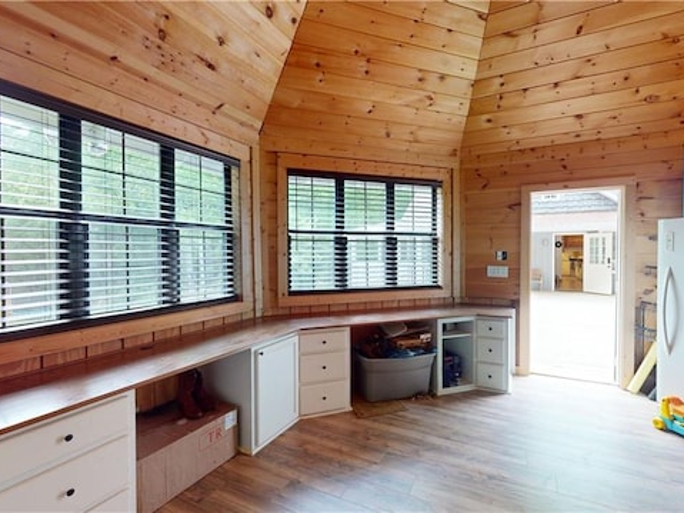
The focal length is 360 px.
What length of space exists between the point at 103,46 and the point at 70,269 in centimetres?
121

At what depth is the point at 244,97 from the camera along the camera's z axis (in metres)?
2.86

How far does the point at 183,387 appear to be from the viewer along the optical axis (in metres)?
2.38

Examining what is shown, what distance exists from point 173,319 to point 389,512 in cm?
180

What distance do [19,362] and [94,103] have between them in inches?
54.8

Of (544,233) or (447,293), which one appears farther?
(544,233)

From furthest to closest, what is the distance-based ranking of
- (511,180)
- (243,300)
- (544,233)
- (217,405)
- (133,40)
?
(544,233)
(511,180)
(243,300)
(217,405)
(133,40)

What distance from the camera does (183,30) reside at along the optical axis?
7.14 feet

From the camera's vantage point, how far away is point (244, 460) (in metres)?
2.38

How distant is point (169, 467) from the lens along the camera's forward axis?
6.61 ft

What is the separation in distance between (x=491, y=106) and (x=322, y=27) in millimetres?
1801

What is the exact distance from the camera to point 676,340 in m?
2.52

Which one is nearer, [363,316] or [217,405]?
[217,405]

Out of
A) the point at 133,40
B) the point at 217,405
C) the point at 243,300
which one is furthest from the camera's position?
the point at 243,300

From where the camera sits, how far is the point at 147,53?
2154 millimetres

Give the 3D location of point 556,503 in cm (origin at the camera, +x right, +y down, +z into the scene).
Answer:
(114, 131, 187)

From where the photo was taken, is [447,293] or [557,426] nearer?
[557,426]

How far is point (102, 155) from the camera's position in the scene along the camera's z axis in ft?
7.08

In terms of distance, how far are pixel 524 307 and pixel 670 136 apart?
199cm

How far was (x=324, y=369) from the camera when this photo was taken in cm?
298

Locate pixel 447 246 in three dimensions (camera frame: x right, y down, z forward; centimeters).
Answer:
(119, -11, 398)

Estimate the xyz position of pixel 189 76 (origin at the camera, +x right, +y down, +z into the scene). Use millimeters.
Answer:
(-1007, -1194, 2429)

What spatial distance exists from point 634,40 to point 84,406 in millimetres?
4095
